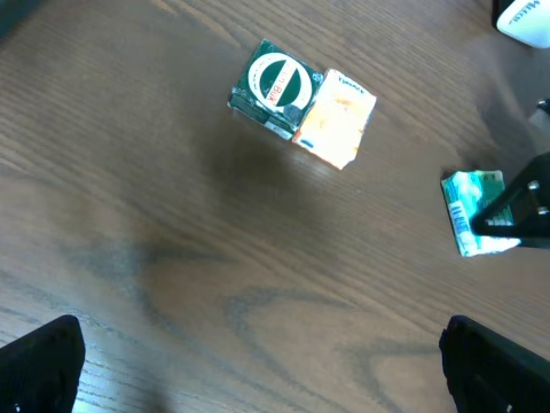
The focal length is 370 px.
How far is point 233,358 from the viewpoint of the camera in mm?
268

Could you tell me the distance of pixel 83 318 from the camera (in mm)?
242

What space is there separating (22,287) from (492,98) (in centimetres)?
48.9

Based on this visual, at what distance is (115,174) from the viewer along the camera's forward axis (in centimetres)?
27.1

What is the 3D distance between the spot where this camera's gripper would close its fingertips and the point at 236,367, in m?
0.193

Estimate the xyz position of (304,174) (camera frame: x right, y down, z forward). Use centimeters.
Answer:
(2.5, -2.7, 32.5)

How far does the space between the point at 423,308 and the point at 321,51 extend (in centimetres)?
25.8

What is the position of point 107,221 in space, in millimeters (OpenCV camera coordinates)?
(-121, 11, 262)

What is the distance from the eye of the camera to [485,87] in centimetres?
43.0

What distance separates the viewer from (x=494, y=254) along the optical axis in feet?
1.231

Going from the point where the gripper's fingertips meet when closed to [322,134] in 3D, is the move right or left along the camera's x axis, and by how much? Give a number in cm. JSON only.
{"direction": "right", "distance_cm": 4.4}

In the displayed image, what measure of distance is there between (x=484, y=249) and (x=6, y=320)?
383 mm

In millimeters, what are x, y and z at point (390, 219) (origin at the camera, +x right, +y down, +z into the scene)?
(104, 12, 343)

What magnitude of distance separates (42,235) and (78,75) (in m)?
0.126

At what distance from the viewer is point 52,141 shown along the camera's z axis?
26.2 cm

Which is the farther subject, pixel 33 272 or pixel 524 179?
pixel 524 179

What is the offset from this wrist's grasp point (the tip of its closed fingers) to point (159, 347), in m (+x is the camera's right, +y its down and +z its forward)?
(-0.075, 0.063, 0.158)

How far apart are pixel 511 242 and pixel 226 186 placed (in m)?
0.260

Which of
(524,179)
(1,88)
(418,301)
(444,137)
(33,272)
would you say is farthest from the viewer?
(444,137)

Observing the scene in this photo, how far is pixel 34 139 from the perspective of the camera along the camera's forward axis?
0.847ft

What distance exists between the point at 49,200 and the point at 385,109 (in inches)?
12.08

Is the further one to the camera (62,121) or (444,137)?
(444,137)

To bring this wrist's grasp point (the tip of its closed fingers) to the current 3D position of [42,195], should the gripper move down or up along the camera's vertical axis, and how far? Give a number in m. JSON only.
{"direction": "up", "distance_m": 0.042}

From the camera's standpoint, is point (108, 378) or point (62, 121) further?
point (62, 121)

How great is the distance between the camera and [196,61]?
31.7 centimetres

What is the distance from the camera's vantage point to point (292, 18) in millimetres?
363

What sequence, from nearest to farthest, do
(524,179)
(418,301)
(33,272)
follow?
(33,272)
(524,179)
(418,301)
